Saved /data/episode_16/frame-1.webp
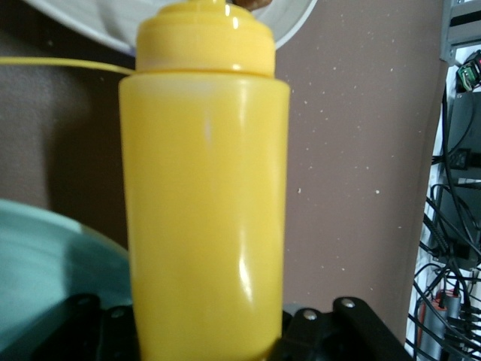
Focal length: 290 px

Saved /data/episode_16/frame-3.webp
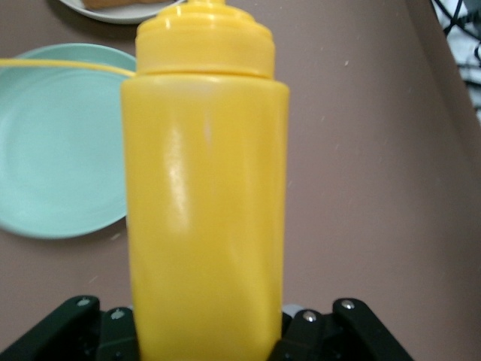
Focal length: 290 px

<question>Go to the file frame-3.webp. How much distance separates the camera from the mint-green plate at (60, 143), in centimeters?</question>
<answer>about 29.3 cm</answer>
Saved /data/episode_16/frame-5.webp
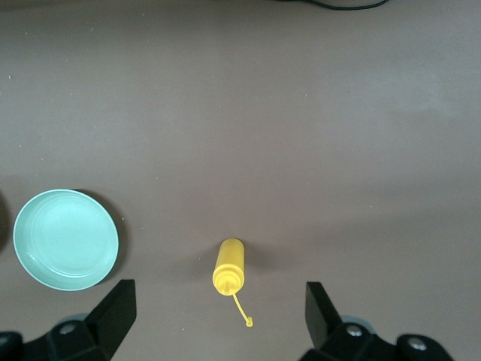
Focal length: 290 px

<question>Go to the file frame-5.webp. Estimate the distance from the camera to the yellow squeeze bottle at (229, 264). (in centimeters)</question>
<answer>about 43.6 cm</answer>
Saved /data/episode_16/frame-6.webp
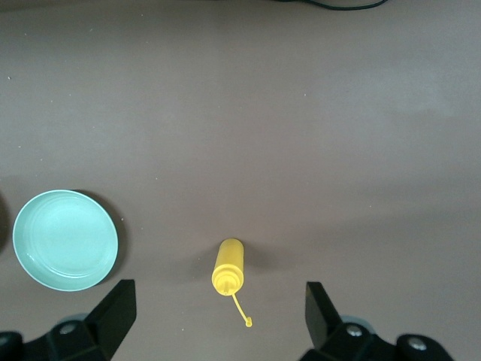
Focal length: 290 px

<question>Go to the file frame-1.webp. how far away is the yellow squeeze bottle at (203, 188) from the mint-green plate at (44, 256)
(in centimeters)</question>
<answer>about 7.0 cm</answer>
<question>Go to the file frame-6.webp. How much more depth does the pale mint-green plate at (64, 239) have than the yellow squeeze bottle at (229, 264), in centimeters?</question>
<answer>about 13.0 cm</answer>
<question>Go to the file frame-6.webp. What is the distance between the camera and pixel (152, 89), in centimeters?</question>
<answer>about 53.4 cm</answer>
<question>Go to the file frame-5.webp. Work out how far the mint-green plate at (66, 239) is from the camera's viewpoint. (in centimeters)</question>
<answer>about 56.6 cm</answer>
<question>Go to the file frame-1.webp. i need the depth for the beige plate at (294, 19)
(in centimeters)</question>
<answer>about 15.1 cm</answer>
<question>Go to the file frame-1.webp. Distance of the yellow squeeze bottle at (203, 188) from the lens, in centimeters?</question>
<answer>about 7.4 cm</answer>
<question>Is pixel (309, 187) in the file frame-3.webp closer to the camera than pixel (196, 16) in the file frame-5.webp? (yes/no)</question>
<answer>yes</answer>
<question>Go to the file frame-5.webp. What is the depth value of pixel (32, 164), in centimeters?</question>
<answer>about 55.2 cm</answer>
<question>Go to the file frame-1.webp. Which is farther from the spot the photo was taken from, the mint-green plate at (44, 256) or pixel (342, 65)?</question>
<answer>pixel (342, 65)</answer>
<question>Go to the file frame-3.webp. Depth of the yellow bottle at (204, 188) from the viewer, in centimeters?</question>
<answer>about 7.3 cm</answer>
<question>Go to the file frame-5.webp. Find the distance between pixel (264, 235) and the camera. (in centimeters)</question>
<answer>about 56.6 cm</answer>
